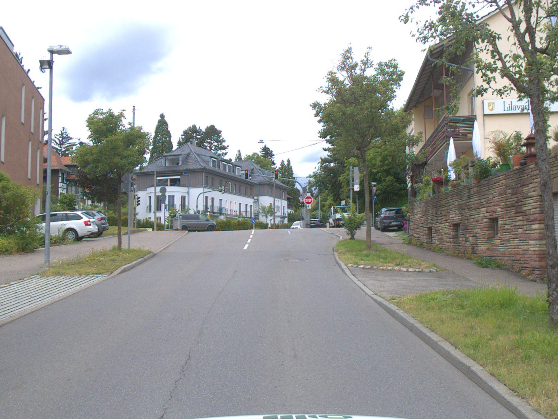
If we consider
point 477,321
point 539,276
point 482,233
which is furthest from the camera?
point 482,233

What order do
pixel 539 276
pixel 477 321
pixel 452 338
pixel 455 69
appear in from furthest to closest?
pixel 539 276
pixel 455 69
pixel 477 321
pixel 452 338

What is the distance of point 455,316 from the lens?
23.4 feet

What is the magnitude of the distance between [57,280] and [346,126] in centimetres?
923

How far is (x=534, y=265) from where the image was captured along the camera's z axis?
43.8ft

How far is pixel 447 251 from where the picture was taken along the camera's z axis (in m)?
19.5

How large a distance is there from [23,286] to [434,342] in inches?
358

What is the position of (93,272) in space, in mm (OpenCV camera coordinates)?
(-4706, 1536, 14309)

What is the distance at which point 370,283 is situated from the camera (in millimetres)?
11724

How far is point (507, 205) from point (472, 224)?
98.0 inches

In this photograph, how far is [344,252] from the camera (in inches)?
730

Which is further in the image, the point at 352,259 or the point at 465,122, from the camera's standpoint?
the point at 465,122

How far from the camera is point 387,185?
172 ft

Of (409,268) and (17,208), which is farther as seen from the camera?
(17,208)

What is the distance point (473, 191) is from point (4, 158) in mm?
26396

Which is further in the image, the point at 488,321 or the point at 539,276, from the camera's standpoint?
the point at 539,276

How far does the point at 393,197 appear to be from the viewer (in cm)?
5364

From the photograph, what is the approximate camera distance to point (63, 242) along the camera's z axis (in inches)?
1004

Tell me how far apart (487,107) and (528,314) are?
19.1 m

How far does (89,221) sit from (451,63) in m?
23.6

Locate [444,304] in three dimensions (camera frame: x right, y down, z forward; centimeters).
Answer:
(235, 129, 802)

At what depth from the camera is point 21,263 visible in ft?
55.0

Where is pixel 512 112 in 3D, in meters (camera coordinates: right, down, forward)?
(10.05, -3.95, 24.18)
